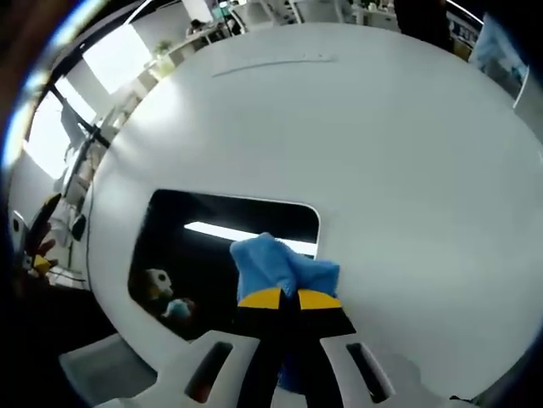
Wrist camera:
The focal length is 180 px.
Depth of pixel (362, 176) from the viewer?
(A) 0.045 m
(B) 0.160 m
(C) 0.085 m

B

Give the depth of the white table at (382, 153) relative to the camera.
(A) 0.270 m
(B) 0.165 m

B

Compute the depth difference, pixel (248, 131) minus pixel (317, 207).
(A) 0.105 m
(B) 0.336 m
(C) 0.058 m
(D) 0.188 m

C

